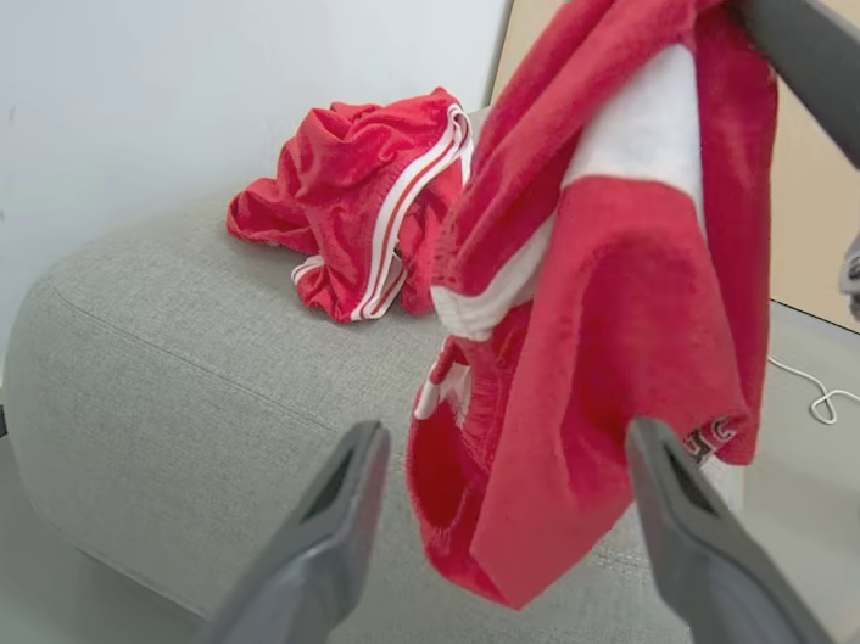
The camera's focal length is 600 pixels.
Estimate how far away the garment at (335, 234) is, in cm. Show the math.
Actual size ≈ 13.9 cm
Endpoints: (316, 308), (369, 104)
Size in pixels = √((369 - 316)² + (308 - 104)²) = 211 px
Distance from the camera = focal length · actual size / size in pixels = 600 · 13.9 / 211 = 39.5 cm
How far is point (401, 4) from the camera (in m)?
1.064
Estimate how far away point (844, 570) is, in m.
0.895
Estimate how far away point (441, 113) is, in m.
0.404
